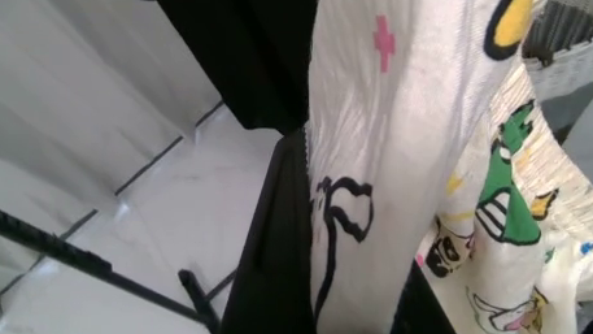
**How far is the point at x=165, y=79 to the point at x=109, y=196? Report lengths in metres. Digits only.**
0.48

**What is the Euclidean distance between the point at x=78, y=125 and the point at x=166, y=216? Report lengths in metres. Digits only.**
0.42

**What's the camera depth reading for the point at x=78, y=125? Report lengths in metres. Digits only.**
1.28

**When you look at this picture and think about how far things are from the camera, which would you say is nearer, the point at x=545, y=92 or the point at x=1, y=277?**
point at x=545, y=92

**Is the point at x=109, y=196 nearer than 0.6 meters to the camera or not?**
No.

